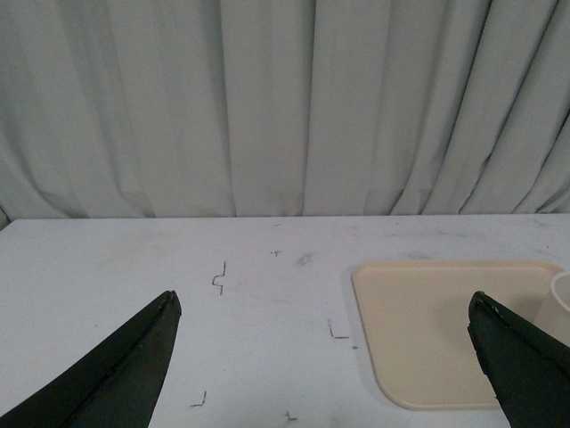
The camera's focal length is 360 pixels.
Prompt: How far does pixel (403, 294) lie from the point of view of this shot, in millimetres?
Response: ~468 millimetres

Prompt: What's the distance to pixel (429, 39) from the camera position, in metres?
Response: ~0.469 metres

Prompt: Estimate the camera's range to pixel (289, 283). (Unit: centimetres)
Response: ~49.1 centimetres

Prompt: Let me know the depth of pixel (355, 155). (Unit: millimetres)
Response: ~554 millimetres

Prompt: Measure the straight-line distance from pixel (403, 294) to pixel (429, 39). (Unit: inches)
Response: ~13.4 inches

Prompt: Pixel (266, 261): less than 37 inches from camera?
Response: yes

